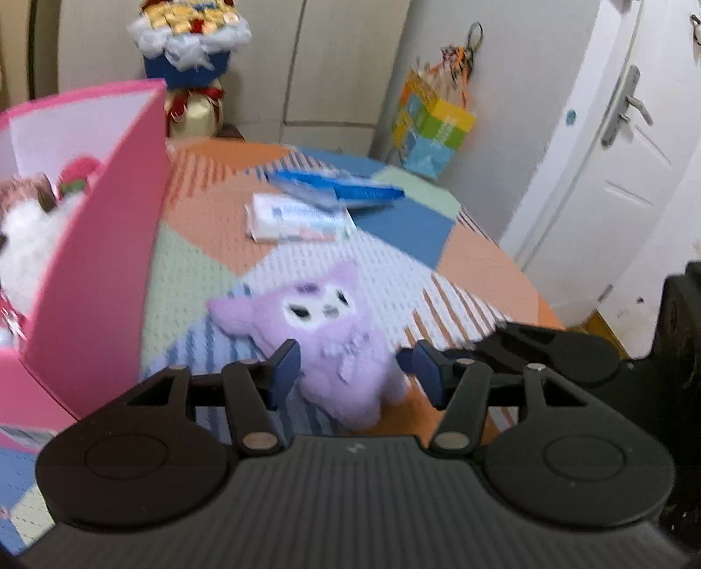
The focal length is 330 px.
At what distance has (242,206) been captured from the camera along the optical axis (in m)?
0.30

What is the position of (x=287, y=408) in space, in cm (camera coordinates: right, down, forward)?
(-3.7, 7.7, 17.0)

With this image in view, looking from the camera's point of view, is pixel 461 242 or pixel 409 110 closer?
pixel 461 242

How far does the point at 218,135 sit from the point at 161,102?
55.7cm

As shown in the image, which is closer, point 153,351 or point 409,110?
point 153,351

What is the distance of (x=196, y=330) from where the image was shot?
0.626 ft

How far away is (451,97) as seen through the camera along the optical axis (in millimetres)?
681

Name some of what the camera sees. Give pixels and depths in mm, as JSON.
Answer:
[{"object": "table", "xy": [210, 228], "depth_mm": 264}, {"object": "purple plush toy", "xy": [333, 342], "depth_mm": 171}, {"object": "pink box", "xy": [97, 280], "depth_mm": 106}]

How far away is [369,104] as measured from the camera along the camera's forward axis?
3.309ft

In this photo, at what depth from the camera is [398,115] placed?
834 millimetres

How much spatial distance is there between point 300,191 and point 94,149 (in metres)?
0.22

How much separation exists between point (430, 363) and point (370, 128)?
3.605ft

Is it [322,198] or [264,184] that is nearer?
[322,198]

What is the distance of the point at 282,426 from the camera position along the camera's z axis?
6.34 inches

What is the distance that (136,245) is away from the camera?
0.17 m

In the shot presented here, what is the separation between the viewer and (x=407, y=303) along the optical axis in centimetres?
25.5

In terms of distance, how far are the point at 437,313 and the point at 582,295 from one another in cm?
117.2

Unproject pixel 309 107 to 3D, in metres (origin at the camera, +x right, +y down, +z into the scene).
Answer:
(-0.139, -0.508, 0.926)
